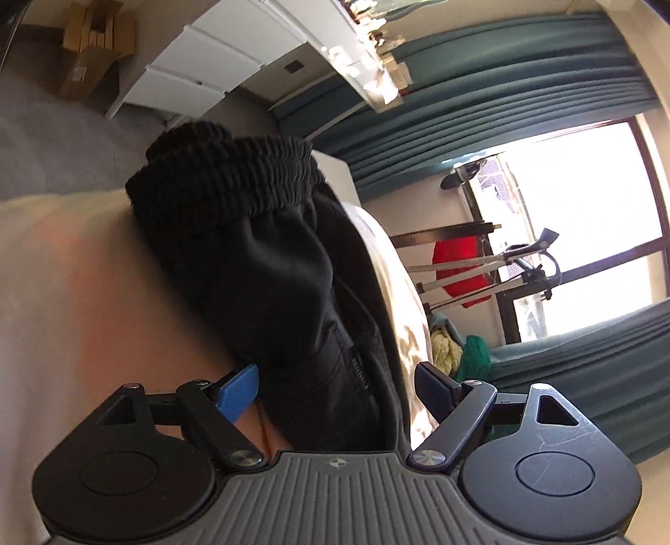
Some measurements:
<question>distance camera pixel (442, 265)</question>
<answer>Its depth is about 1.15 m.</answer>
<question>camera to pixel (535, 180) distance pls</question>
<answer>1.55 m.</answer>
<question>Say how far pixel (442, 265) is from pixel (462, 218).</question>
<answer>Best guess: 0.62 m.</answer>
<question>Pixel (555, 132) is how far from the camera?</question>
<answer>Maybe 1.26 m.</answer>
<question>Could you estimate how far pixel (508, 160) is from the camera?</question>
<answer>It's roughly 1.59 m from the lens.</answer>
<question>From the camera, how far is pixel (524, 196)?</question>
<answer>Maybe 1.60 m.</answer>
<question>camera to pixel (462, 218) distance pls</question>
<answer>Looks like 1.60 m.</answer>
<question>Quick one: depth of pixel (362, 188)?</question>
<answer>Roughly 1.64 m from the viewpoint.</answer>
